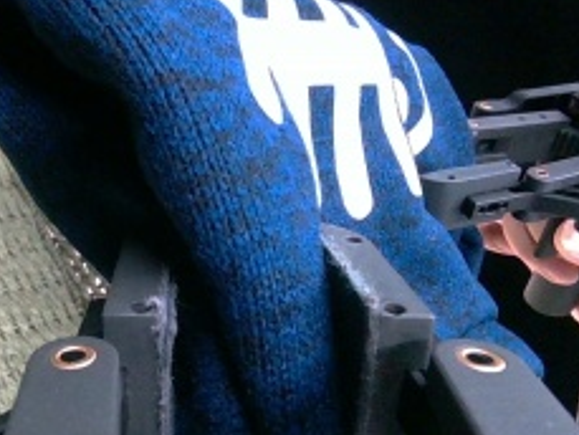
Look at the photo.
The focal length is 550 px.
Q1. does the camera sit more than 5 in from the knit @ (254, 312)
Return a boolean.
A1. false

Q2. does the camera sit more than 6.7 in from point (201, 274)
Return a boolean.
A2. false

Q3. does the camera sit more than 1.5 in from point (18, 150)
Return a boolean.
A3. true

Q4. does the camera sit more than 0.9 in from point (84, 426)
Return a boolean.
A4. true

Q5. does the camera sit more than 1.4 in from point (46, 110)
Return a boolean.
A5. true

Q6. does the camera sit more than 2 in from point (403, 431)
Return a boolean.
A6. true

